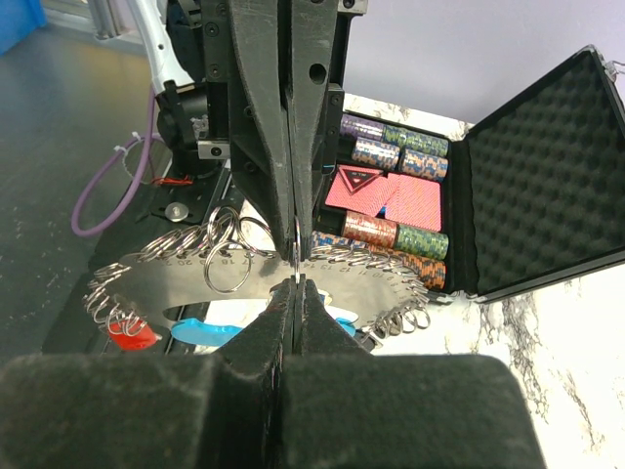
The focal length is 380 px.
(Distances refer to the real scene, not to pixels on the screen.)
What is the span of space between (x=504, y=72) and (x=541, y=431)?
558 mm

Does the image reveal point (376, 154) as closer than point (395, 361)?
No

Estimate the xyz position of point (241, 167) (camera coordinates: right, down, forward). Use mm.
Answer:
(-40, -37, 207)

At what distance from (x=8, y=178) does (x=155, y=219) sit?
0.671 feet

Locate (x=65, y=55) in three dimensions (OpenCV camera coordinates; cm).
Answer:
(-42.4, -30.8, 64.4)

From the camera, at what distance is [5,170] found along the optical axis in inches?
20.01

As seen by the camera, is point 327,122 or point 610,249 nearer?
point 327,122

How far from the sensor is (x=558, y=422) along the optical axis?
44.5cm

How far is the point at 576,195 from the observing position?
415 mm

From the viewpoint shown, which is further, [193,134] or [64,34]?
[64,34]

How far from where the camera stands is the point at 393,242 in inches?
19.58

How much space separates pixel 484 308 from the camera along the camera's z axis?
1.674 feet

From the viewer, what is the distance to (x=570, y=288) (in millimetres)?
550

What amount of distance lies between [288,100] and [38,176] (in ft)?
1.641

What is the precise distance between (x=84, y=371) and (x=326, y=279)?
14.5 cm

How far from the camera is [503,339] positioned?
49.0cm

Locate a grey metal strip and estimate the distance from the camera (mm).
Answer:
(177,278), 167 mm

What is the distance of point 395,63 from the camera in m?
0.672
